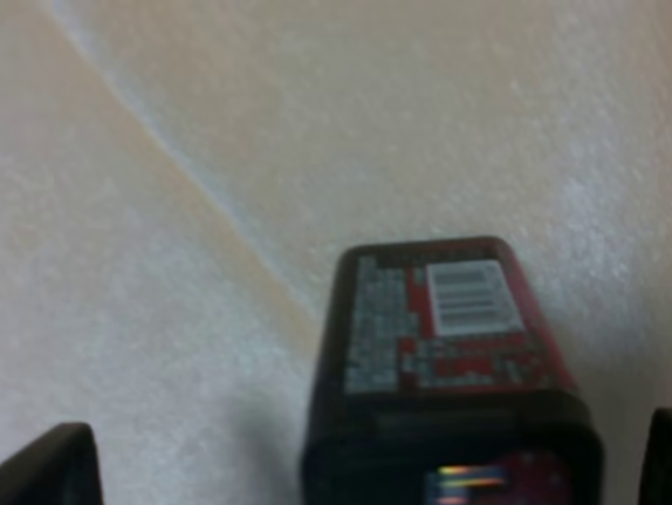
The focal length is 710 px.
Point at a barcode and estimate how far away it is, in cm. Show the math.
Pixel: (468, 293)
Opposite edges: (430, 300), (510, 295)
Size in the image = sqrt((510 - 430)^2 + (300 - 295)^2) = 80 px
Actual size: about 1.4 cm
Distance from the camera = focal length * actual size / size in the image = 710 * 1.4 / 80 = 12.4 cm
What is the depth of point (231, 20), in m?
0.151
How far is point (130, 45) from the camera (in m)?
0.154
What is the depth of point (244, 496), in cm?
20.0
